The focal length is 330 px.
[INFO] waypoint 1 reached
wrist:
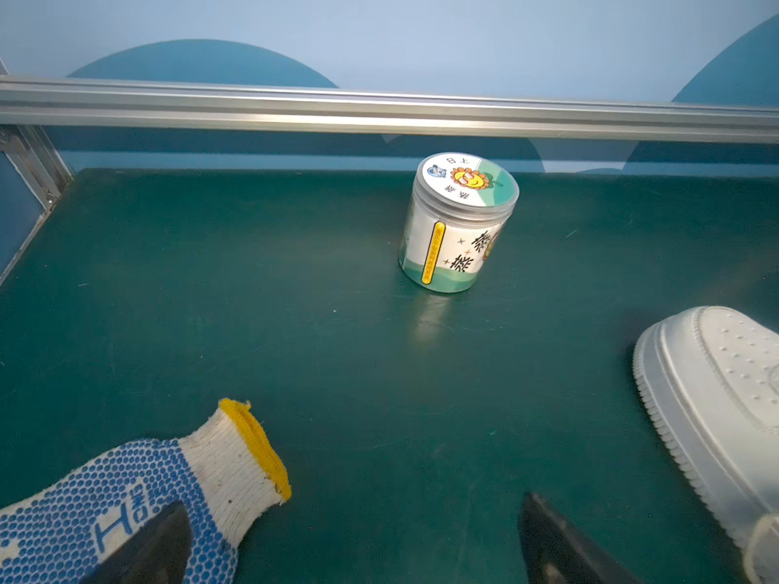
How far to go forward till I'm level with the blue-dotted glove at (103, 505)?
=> 2.4in
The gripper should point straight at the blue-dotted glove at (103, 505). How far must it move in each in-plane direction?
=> 5.6in to the left, 3.5in down
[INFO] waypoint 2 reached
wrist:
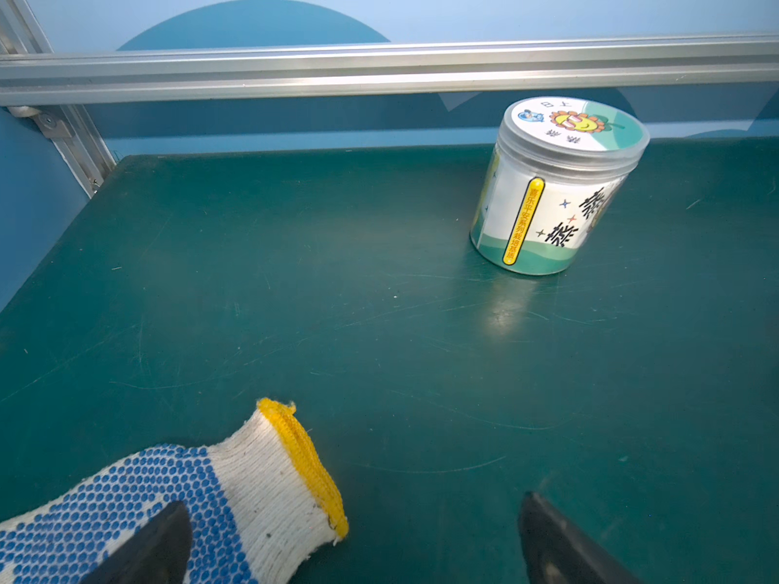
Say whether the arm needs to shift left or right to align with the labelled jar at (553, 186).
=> right
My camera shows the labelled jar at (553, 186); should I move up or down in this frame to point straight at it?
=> up
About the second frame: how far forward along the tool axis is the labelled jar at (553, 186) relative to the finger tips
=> 5.6in
